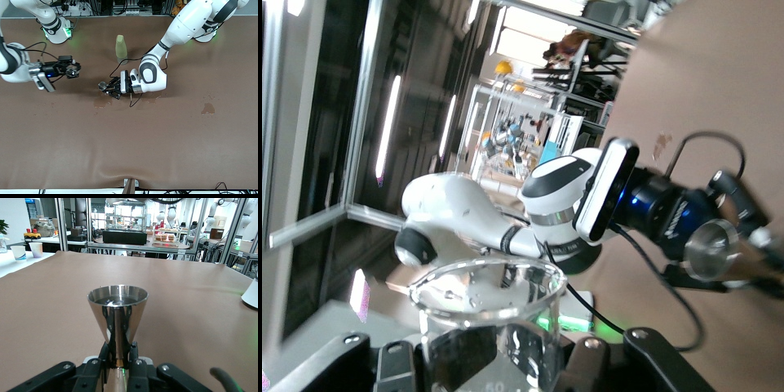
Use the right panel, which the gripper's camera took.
What's the depth to the steel cup at (713, 247)?
[a] 44.3 cm
[b] 17.2 cm
[c] 71.1 cm
[d] 27.6 cm
[d]
Which has the lower depth value, point (720, 137) or point (503, 296)?
[a] point (720, 137)
[b] point (503, 296)
[b]
distance from camera to point (577, 213)?
[a] 33.8 cm
[b] 69.8 cm
[a]
Distance between the steel cup at (713, 247) and point (602, 357) please
[a] 6.5 cm
[b] 12.1 cm
[c] 22.4 cm
[d] 3.5 cm
[c]
Next, the distance between point (577, 213) and point (727, 282).
[a] 40.5 cm
[b] 16.8 cm
[c] 26.1 cm
[d] 10.8 cm
[b]
Checking: how far is point (602, 357) from my camera right now?
[a] 10.2 cm
[b] 18.5 cm
[a]
what is distance of point (315, 227) to the camera
[a] 135.6 cm
[b] 223.0 cm
[a]
